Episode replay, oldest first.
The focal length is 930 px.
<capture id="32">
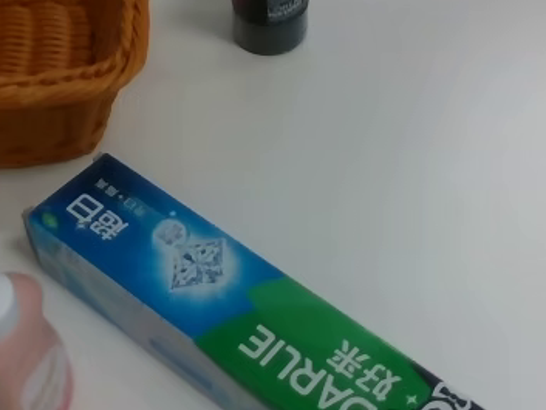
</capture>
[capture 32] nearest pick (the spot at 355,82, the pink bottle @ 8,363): the pink bottle @ 8,363
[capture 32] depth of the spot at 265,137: 21.4 inches
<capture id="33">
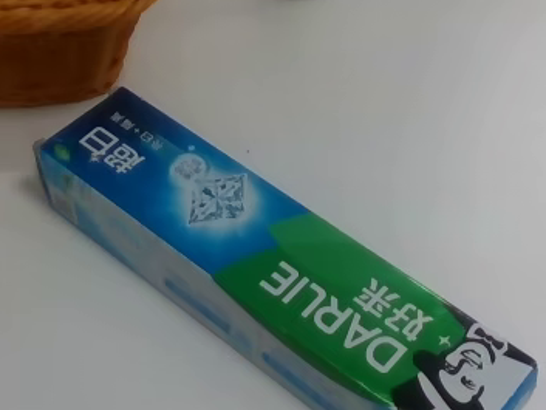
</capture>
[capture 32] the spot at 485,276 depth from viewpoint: 19.2 inches
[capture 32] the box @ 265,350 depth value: 16.2 inches
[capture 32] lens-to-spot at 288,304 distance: 16.8 inches
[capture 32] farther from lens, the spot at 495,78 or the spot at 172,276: the spot at 495,78
